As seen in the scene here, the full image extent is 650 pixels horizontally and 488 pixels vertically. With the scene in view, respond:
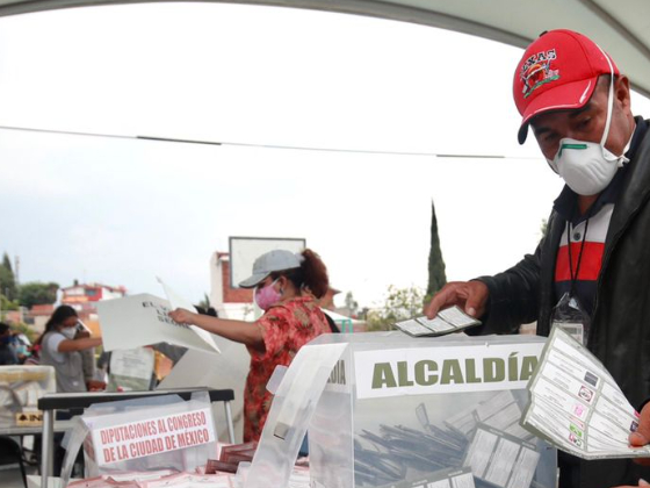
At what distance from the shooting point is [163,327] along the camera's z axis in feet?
12.6

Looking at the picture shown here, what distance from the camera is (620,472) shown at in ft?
4.83

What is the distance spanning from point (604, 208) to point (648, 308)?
0.89 feet

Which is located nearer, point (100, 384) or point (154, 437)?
point (154, 437)

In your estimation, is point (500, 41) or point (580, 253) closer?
point (580, 253)

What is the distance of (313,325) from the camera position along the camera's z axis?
4.54 metres

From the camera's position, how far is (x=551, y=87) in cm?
174

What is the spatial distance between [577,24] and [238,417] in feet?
24.4

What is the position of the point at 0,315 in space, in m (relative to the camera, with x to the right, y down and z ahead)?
(-9.68, 2.15, 27.11)

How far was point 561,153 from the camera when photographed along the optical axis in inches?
69.7

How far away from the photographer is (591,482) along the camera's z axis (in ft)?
4.70

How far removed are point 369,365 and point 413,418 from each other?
125 millimetres

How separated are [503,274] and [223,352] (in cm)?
326

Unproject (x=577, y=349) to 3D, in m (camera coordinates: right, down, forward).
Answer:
(0.36, 0.15, 1.20)

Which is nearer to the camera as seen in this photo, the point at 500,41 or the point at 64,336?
the point at 64,336

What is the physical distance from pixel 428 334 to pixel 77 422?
152 centimetres

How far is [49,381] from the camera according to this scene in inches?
234

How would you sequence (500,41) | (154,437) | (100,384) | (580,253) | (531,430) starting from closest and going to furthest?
(531,430), (580,253), (154,437), (100,384), (500,41)

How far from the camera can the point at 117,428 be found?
2.51m

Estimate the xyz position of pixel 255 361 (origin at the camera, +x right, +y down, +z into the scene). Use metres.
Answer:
(-0.35, 0.60, 4.47)

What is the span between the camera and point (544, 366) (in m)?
1.10

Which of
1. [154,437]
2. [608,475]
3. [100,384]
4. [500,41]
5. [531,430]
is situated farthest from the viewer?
[500,41]

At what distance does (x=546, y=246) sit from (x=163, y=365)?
8.66m
